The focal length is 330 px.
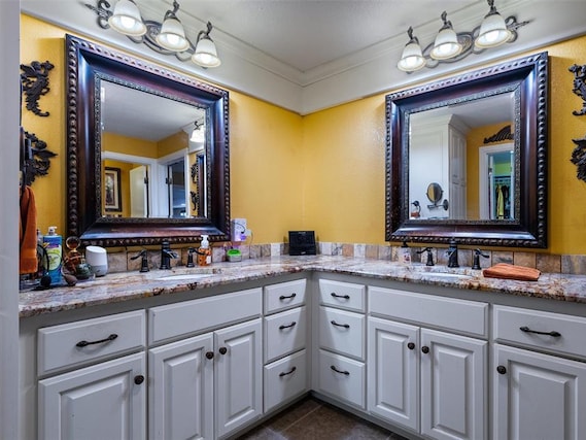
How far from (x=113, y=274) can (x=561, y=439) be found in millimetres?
2088

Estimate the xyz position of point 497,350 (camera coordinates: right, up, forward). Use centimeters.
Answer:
(87, -56, 136)

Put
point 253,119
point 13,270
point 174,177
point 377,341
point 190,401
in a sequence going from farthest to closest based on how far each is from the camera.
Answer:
point 253,119, point 174,177, point 377,341, point 190,401, point 13,270

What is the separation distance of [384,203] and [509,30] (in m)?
1.22

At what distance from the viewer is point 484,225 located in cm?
189

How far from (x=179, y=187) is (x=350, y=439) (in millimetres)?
1725

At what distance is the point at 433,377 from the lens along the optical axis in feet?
5.05

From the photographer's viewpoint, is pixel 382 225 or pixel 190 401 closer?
pixel 190 401

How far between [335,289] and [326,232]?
0.84 m

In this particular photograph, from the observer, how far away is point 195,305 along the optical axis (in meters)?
1.50

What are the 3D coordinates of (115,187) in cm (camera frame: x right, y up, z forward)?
(-95, 18, 181)

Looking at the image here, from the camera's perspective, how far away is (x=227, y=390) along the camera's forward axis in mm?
1606

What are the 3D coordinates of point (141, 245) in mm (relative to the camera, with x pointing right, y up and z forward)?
(-852, -146, 1894)

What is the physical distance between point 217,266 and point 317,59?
1.71m

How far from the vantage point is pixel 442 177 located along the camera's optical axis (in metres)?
2.09

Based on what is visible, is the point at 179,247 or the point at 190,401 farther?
the point at 179,247

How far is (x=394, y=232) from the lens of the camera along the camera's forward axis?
2.27 meters

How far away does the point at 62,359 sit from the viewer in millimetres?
1150

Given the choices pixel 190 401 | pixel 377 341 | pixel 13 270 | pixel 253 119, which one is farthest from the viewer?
pixel 253 119

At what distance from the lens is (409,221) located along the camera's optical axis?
2225 millimetres

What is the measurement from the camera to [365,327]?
1.80 m

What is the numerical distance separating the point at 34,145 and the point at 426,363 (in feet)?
6.88

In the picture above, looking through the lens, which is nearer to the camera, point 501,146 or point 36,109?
point 36,109
